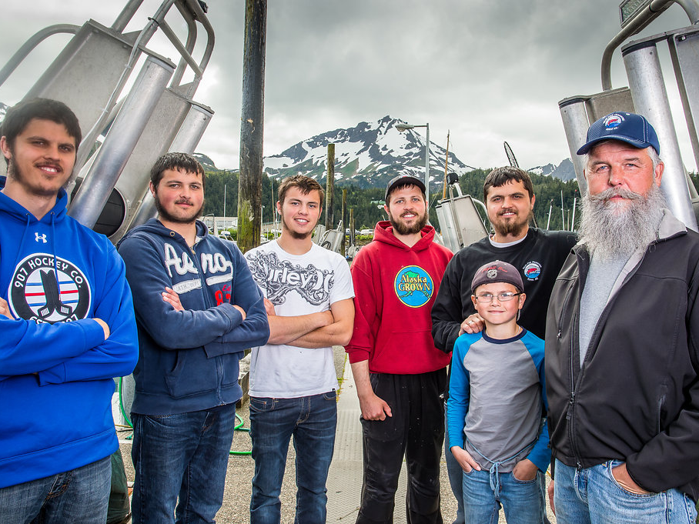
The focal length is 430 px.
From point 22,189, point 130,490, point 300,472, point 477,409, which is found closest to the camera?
point 22,189

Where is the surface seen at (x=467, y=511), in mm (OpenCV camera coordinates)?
(590, 1243, 2129)

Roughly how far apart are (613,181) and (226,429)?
7.25 ft

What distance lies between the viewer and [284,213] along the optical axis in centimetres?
275

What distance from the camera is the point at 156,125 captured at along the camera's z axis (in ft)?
10.4

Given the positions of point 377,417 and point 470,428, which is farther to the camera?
point 377,417

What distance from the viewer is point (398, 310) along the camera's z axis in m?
2.89

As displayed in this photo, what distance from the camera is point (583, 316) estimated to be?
5.47ft

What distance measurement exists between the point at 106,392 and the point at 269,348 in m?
0.93

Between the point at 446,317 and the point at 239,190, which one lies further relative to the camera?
the point at 239,190

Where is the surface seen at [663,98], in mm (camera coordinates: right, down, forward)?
(1508, -787, 2018)

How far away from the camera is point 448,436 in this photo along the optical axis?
2363 mm

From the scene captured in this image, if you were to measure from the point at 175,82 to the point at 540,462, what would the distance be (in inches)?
141

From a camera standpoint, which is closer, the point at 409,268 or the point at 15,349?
the point at 15,349

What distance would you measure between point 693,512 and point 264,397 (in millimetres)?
1967

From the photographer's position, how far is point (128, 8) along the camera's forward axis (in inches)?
98.8

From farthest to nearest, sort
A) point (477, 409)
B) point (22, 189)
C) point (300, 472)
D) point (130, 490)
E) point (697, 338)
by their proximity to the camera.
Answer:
point (130, 490)
point (300, 472)
point (477, 409)
point (22, 189)
point (697, 338)

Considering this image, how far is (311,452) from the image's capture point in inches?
99.1

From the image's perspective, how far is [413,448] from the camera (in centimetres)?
281

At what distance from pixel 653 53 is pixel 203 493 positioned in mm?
3126

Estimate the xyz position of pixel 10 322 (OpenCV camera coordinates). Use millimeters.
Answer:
(-1151, 205, 1513)

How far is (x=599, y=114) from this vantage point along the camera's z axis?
2519mm

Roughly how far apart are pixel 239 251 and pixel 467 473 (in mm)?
1740
